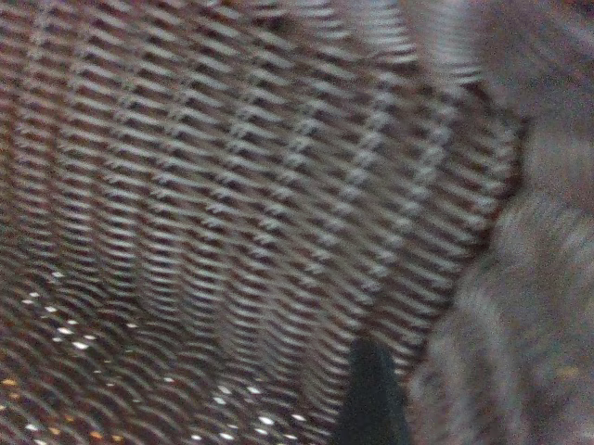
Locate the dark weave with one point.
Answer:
(231, 186)

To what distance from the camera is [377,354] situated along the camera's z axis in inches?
4.50
